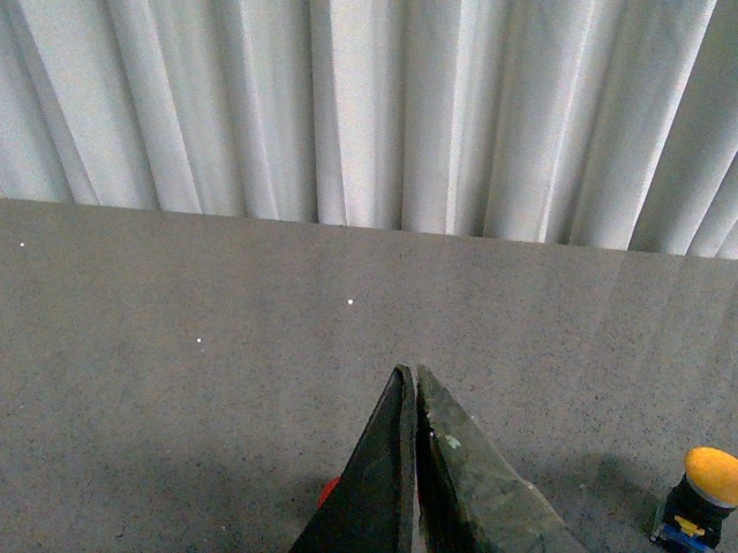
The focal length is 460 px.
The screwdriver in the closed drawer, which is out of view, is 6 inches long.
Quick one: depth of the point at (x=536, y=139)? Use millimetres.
around 602 millimetres
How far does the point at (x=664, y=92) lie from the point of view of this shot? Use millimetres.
around 535 millimetres
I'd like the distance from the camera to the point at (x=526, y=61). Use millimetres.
around 559 millimetres
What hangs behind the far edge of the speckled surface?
Pale curtains
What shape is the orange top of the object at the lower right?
Round
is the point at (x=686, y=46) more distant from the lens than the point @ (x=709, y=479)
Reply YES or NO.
YES
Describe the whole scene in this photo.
A dark gripper reaches in from the bottom over a grey, speckled surface, partly hiding a red object. A small black item with an orange top is at the lower right. Pale, pleated curtains hang across the background.
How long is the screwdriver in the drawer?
6 inches
